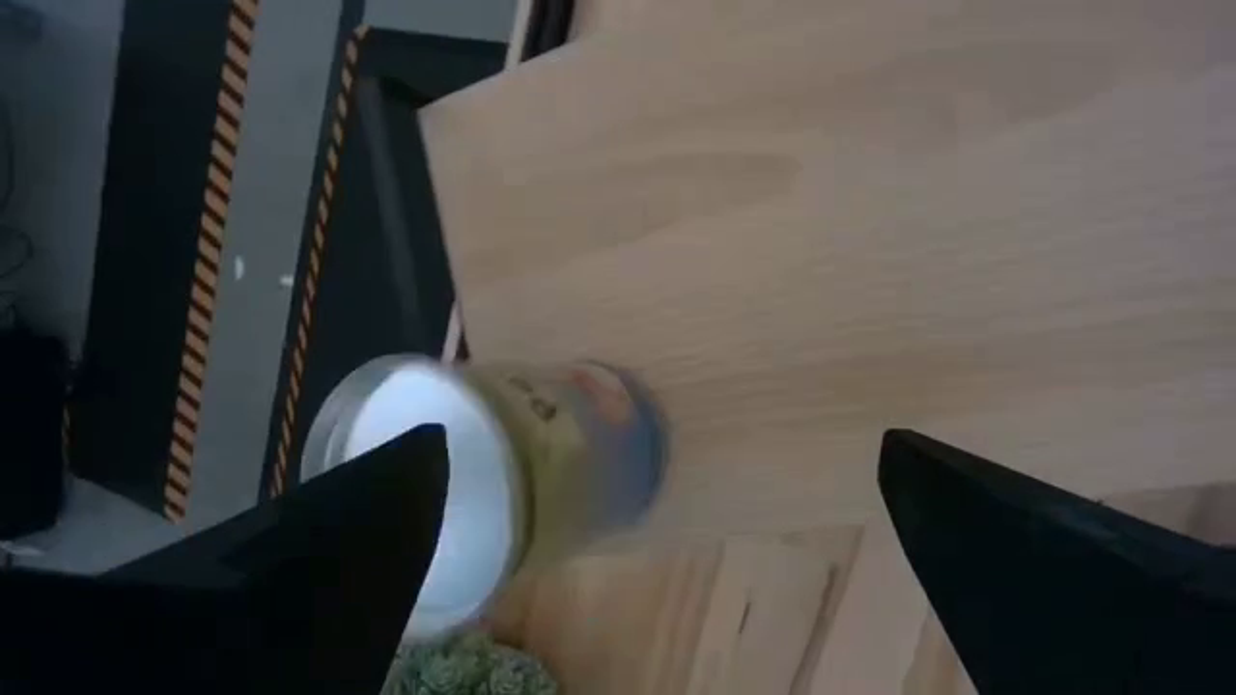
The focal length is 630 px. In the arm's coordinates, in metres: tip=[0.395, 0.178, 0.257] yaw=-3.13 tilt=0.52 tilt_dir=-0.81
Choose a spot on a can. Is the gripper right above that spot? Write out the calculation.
Can: pixel (555, 431)
Spot straight below the gripper: (776, 415)
Error right in the picture ≈ -0.047 m
Error up in the picture ≈ 0.000 m
Picture right, in the arm's axes = (cos(yaw), sin(yaw)) = (cos(-3.13), sin(-3.13)) = (-1.000, -0.012)
Picture up, in the arm's axes = (-sin(yaw), cos(yaw)) = (0.012, -1.000)
Move = error right · picture right + error up · picture up = -0.047 · (-1.000, -0.012) + 0.000 · (0.012, -1.000) = (0.047, 0.001) m
Target = tip + move = (0.395, 0.178) + (0.047, 0.001) = (0.442, 0.179) m
Length of the move = √(0.047² + 0.001²) = 0.047 m
Lined up (within 0.02 m)? 0.047 ≥ 0.02, so no
